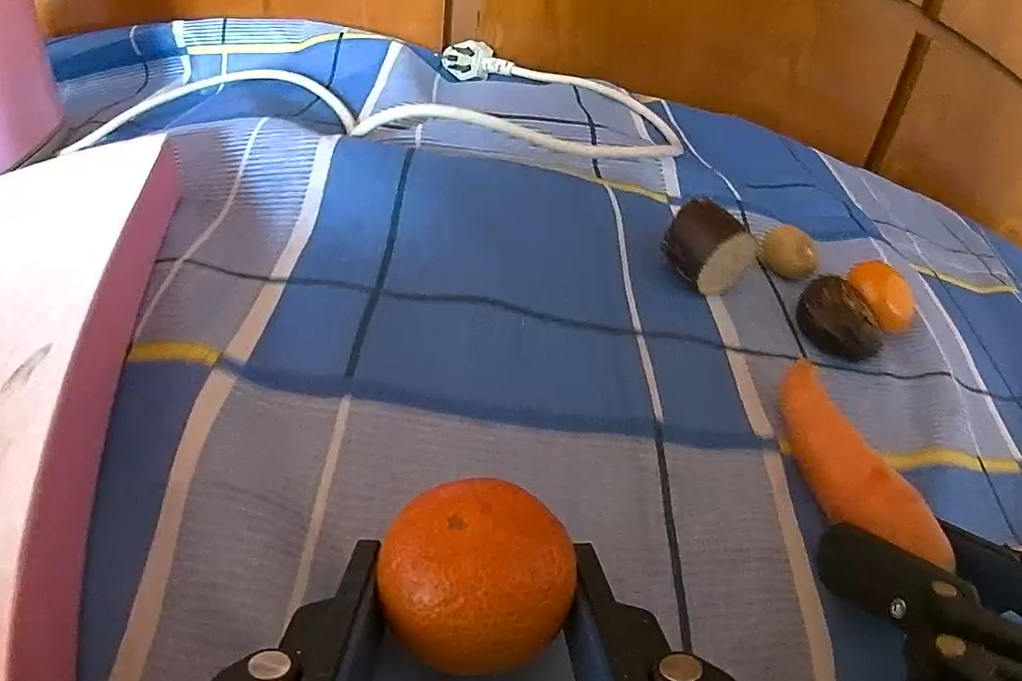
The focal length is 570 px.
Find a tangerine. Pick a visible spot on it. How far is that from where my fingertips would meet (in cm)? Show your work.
Where the fingertips would meet: pixel (470, 553), depth ~ 13.1 cm
Tangerine: pixel (474, 573), depth ~ 9.2 cm
Forward = object depth - fingertip depth = 9.2 - 13.1 = -3.9 cm
Right of the fingertips ~ 0.1 cm
Down from the fingertips ~ -0.7 cm
Straight-line distance = sqrt(forward**2 + right**2 + down**2) = sqrt((-3.9)**2 + 0.1**2 + (-0.7)**2) = 4.0 cm
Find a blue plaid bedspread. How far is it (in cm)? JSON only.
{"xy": [477, 279], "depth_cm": 20.0}
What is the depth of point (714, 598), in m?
0.130
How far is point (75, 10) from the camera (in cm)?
29.4
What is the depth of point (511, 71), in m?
0.348
